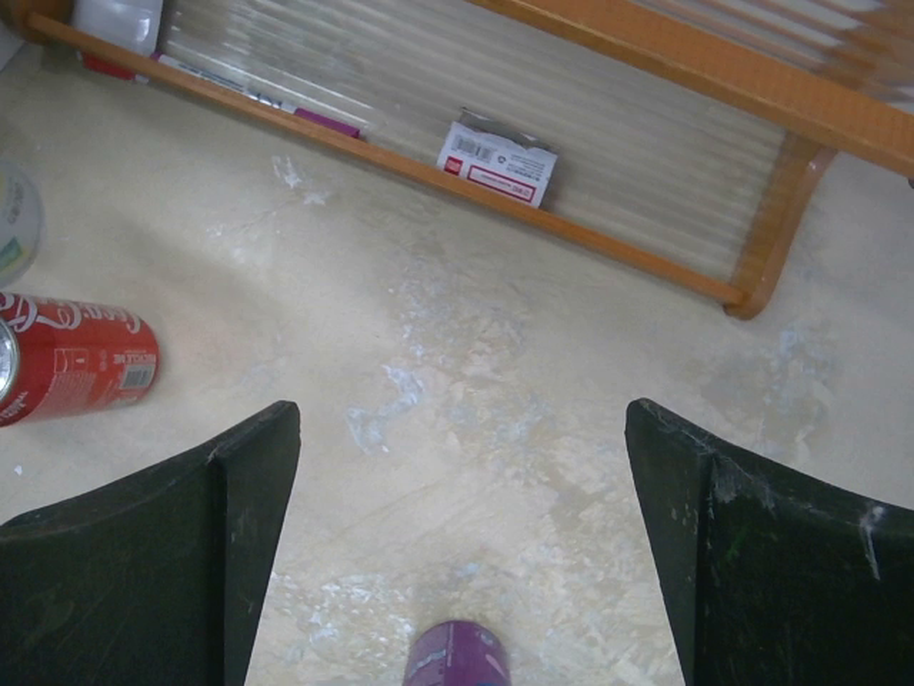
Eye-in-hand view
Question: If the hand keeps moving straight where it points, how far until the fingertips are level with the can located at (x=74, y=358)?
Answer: 3.6in

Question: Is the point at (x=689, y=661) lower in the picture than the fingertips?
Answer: yes

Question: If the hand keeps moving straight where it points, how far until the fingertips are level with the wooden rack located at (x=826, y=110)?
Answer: 4.7in

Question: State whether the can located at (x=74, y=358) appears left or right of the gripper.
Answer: left

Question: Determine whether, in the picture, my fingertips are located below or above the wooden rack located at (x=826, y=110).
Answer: below

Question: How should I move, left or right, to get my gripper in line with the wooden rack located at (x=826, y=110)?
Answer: right

